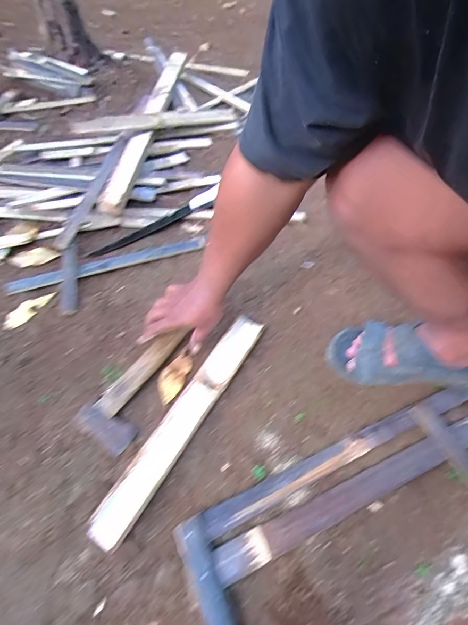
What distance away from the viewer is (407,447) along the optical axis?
559 millimetres

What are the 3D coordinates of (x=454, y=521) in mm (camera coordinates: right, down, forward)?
(315, 297, 510)

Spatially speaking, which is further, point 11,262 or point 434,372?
point 11,262

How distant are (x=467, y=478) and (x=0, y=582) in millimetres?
651

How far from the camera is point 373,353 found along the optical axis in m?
0.617

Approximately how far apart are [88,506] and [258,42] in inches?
86.43

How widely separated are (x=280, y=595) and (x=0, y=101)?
1331 millimetres

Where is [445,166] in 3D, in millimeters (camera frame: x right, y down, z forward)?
(146, -101, 248)

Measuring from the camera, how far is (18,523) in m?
0.473

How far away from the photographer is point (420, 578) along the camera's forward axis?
0.464 m

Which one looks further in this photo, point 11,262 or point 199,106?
point 199,106

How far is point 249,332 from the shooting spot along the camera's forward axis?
662 mm

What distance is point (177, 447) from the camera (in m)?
0.533

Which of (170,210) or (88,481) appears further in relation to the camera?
(170,210)

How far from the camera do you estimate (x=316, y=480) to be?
1.726 ft

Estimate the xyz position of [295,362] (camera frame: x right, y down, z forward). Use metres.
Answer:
(0.112, 0.091, 0.652)

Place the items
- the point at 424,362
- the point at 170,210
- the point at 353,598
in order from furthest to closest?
the point at 170,210, the point at 424,362, the point at 353,598

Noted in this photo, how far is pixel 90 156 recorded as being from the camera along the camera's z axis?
927 mm

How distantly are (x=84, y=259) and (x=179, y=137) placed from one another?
48.4 cm

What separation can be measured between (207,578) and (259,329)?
38.0 centimetres

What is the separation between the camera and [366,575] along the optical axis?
462 mm

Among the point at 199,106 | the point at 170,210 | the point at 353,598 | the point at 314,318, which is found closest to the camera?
the point at 353,598

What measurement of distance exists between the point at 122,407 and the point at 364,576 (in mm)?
409
